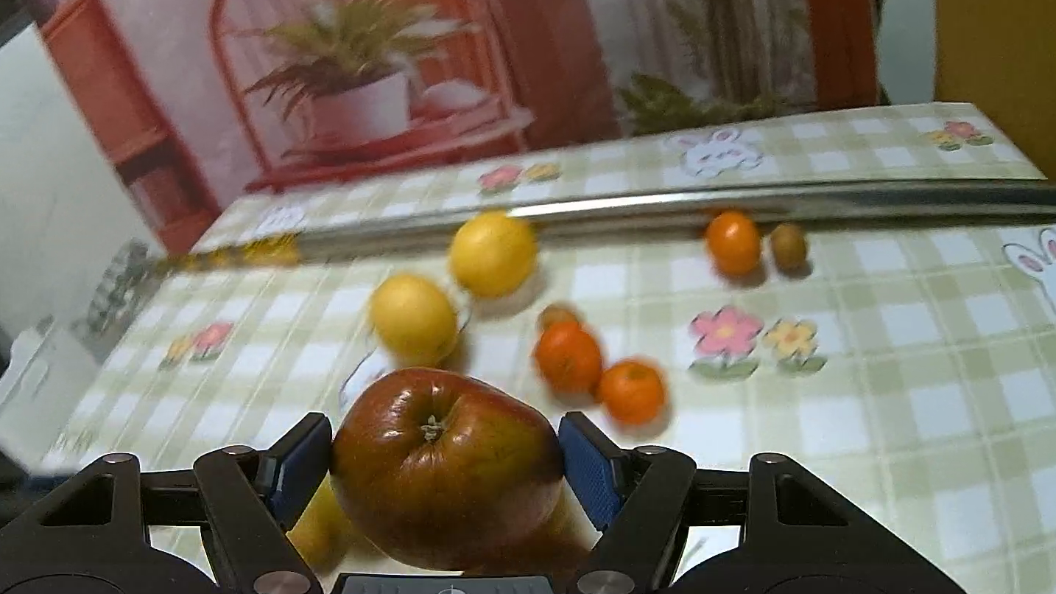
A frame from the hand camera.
<question>Please state which is smaller in reality, the apple at [448, 469] or the orange at [632, 390].</question>
<answer>The orange</answer>
<question>Please state how far the orange at [632, 390] has to travel left/right, up/down and forward/back, in directions relative to the camera, to get to the brownish round fruit at [787, 240].</question>
<answer>Right: 4.6 inches; up: 3.1 inches; forward: 1.3 inches</answer>
<question>Is the apple at [448, 469] closer to the camera or farther from it than the brownish round fruit at [787, 240]?</question>
<answer>Closer</answer>
<question>Imagine someone sliding the apple at [448, 469] over to the brownish round fruit at [787, 240]. Right or left, in the image?</question>
<answer>Right</answer>
<question>If the robot picked up the apple at [448, 469] and carried it over to the brownish round fruit at [787, 240], would it move up or down in the image?</question>
<answer>Up</answer>
